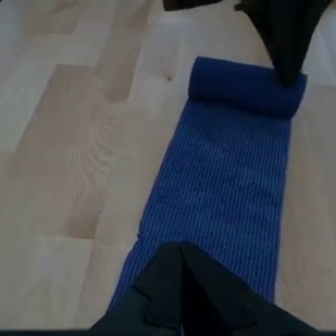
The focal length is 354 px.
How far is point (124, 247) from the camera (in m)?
0.253
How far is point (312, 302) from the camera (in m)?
0.228
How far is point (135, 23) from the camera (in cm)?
46.0
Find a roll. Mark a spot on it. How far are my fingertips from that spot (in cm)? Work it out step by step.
Where the fingertips would meet: pixel (180, 258), depth ≈ 10.9 cm
Roll: pixel (278, 96), depth ≈ 31.2 cm
Ahead = object depth - fingertip depth = 31.2 - 10.9 = 20.3 cm
Right of the fingertips ≈ 10.7 cm
Down from the fingertips ≈ -10.9 cm
Straight-line distance = √(ahead² + right² + down²) = √(20.3² + 10.7² + (-10.9)²) = 25.4 cm
